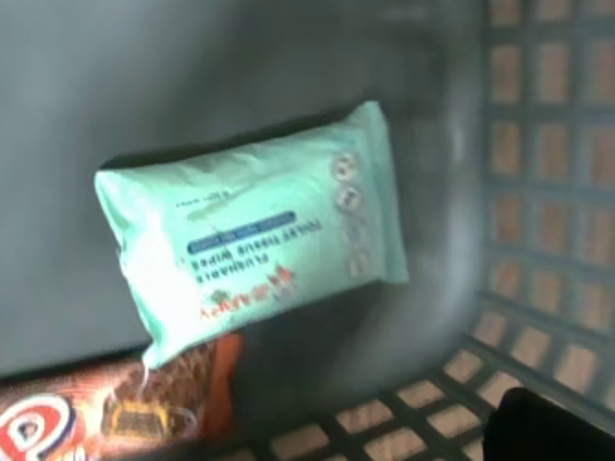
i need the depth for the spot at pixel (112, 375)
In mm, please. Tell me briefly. 237 millimetres.
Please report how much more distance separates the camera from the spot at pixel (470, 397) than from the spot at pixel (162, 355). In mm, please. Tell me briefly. Approximately 69 millimetres.
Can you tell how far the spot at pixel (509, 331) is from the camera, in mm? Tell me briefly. Maybe 323 millimetres.
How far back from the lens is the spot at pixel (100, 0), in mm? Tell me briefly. Somewhere near 216 millimetres.
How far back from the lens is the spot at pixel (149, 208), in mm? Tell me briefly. Maybe 224 millimetres.
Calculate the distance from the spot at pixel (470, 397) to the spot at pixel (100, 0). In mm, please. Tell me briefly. Around 250 millimetres.
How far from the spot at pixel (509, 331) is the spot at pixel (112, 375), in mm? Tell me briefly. Straight line: 199 millimetres.
